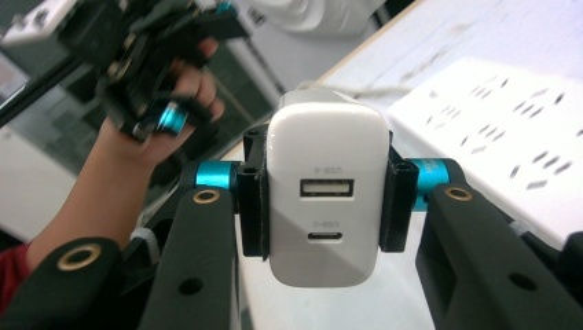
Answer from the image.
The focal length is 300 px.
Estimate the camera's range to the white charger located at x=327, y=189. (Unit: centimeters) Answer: 8.5 centimeters.
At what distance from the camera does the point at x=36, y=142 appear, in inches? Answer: 70.1 inches.
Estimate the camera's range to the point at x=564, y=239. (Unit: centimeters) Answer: 12.6 centimeters.
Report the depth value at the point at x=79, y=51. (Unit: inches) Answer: 8.4 inches.
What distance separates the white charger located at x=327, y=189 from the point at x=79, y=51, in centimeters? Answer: 22.6 centimeters.
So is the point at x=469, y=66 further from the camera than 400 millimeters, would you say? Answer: Nope.
